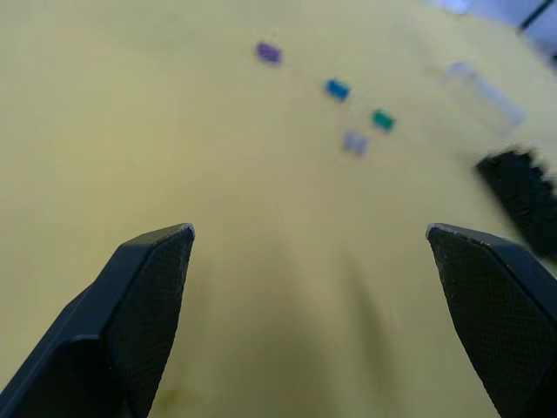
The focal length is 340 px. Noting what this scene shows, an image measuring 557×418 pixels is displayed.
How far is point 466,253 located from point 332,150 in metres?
0.160

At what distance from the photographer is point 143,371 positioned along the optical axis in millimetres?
68

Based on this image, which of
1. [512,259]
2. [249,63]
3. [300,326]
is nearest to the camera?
[512,259]

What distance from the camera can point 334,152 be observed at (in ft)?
0.766

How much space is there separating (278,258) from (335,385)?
60mm

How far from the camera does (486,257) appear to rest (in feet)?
0.243

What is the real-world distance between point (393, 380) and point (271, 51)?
0.775 ft

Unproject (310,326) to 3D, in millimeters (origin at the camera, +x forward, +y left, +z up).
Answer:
(153, -15, -53)

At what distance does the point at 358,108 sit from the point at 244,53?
0.099 meters

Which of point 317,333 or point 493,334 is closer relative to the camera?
point 493,334

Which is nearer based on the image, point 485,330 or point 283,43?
point 485,330

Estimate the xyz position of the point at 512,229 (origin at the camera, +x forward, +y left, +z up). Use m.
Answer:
(0.262, -0.182, -0.017)

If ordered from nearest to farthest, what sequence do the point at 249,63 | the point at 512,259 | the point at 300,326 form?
the point at 512,259 < the point at 300,326 < the point at 249,63

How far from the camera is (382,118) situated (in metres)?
0.276

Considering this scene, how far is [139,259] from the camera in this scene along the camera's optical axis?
0.070m

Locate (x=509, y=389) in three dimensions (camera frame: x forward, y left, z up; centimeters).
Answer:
(6.6, -4.6, -3.6)

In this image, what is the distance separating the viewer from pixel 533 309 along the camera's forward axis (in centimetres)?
6.1

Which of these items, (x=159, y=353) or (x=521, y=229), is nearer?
(x=159, y=353)

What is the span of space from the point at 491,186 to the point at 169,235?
0.935ft

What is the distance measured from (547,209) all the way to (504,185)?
34 mm

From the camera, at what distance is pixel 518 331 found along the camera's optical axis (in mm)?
64

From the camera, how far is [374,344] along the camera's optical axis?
0.160m

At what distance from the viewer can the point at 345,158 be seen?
9.25 inches
